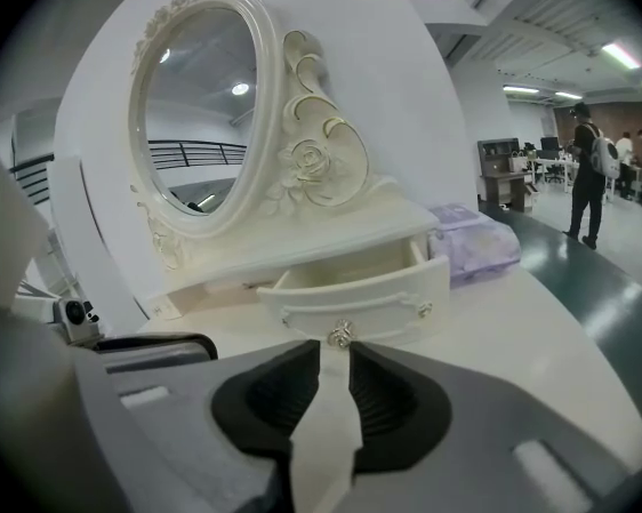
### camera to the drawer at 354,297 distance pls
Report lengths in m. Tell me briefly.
I'd estimate 0.126m.

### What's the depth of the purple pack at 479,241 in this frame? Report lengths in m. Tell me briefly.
Somewhere near 0.143m.

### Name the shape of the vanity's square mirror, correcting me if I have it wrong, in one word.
Oval

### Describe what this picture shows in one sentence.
A gripper with black fingers is in front of a small white vanity with an oval mirror and a drawer, with a purple-patterned pack beside it and people in an office-like space in the background.

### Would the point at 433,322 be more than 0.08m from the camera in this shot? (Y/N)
Y

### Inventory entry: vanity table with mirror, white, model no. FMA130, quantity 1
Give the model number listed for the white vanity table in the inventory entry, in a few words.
FMA130

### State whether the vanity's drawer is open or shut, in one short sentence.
The drawer is open.

